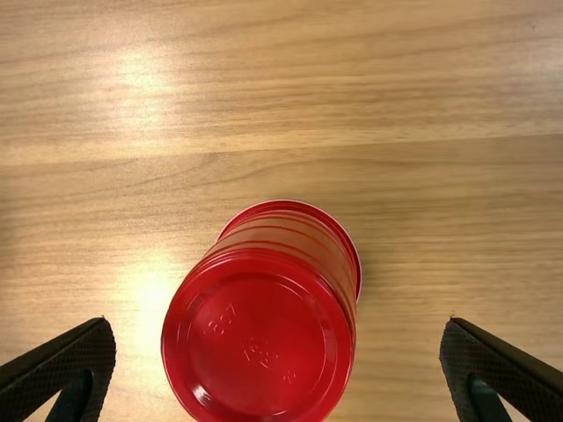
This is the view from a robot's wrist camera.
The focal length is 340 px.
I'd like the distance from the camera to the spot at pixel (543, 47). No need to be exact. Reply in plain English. It's roughly 0.20 metres from the lens.
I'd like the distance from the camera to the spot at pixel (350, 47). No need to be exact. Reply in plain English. It's roughly 0.21 metres from the lens.
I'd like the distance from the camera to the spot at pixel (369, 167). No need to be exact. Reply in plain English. It's roughly 0.21 metres from the lens.
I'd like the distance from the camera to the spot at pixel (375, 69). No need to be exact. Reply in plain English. It's roughly 0.21 metres from the lens.
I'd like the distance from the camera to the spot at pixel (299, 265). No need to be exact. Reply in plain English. It's roughly 0.11 metres from the lens.
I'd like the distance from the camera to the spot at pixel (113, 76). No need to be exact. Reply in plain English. It's roughly 0.23 metres from the lens.
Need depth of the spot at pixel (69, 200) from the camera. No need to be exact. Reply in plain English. It's 0.23 metres away.
